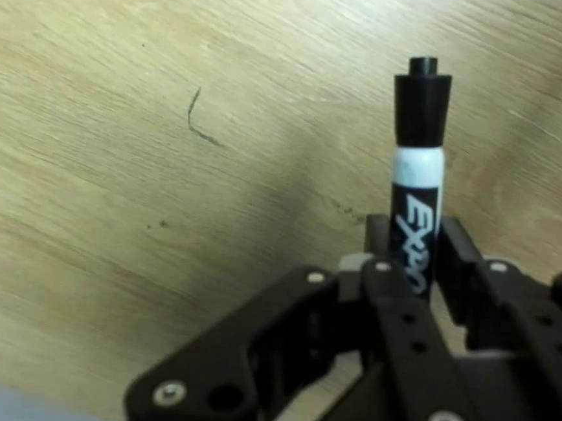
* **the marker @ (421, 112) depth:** 15 cm
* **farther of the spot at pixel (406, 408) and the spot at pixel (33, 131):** The spot at pixel (33, 131)
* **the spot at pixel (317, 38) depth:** 28 cm
